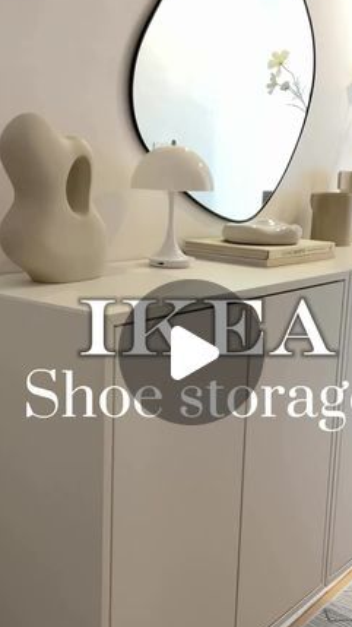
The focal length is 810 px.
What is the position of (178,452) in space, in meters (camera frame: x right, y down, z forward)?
(0.00, 0.24, 1.38)

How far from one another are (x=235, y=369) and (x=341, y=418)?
1.57ft

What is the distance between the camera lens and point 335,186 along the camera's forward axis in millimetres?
2536

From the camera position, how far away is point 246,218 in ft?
6.97

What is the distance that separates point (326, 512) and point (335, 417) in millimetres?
225

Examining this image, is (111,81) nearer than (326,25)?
Yes

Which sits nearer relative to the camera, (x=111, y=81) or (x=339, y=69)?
(x=111, y=81)

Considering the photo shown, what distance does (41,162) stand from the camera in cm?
135

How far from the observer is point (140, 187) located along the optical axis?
1.63 m

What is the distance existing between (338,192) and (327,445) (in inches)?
33.5

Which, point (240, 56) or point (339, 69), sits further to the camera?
point (339, 69)

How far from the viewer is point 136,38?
5.62ft

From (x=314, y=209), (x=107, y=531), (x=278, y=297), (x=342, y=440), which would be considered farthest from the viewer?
(x=314, y=209)

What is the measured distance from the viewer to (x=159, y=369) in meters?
1.33

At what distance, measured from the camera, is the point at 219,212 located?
2.03 metres

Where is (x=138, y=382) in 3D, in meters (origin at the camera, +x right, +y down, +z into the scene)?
(-0.06, 0.11, 1.28)

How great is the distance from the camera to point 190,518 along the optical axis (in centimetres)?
143

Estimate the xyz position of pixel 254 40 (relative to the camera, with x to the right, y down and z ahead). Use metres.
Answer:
(0.20, -0.69, 2.08)

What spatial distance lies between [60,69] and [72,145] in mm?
230

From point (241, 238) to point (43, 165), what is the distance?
64cm

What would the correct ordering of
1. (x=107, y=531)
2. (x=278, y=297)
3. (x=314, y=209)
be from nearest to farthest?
(x=107, y=531) → (x=278, y=297) → (x=314, y=209)

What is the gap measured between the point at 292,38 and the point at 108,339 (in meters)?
1.36

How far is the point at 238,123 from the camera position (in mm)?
2056
